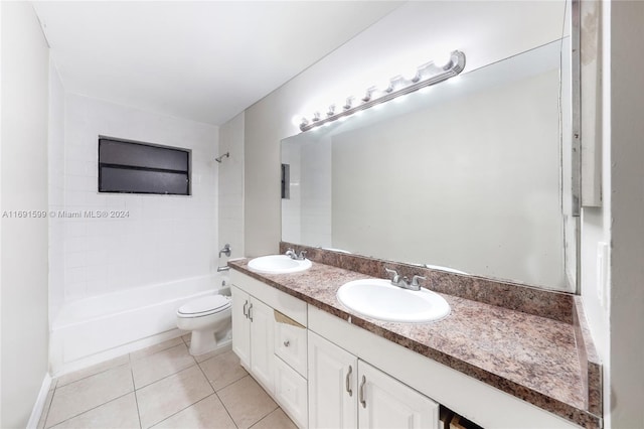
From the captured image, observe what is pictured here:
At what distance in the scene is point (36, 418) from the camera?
1.39m

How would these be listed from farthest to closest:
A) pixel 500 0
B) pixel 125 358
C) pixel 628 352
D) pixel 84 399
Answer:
pixel 125 358
pixel 84 399
pixel 500 0
pixel 628 352

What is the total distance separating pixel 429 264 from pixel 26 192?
7.16 ft

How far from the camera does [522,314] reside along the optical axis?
925 mm

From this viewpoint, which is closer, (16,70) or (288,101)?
(16,70)

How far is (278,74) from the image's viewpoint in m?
1.97

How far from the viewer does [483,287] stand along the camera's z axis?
1.05m

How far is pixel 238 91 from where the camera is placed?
2234 millimetres

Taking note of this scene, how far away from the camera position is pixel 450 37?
115 centimetres

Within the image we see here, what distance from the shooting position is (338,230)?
176 centimetres

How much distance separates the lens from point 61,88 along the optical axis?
2.10m

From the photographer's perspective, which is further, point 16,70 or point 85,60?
point 85,60

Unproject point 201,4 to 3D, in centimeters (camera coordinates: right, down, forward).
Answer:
(-65, -113, 129)

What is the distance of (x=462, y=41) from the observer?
1.12 m

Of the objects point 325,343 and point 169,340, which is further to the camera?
point 169,340

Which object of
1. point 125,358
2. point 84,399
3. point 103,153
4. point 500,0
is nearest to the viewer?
point 500,0

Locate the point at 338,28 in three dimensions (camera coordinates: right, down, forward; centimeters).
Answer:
(10, -117, 150)

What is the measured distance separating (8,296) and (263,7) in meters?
1.86

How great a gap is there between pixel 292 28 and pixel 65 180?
98.0 inches

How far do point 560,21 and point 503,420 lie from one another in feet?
4.39

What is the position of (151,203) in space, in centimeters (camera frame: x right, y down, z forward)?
(-196, -12, 274)

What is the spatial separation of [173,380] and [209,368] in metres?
0.24

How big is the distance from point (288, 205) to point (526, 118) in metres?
1.63
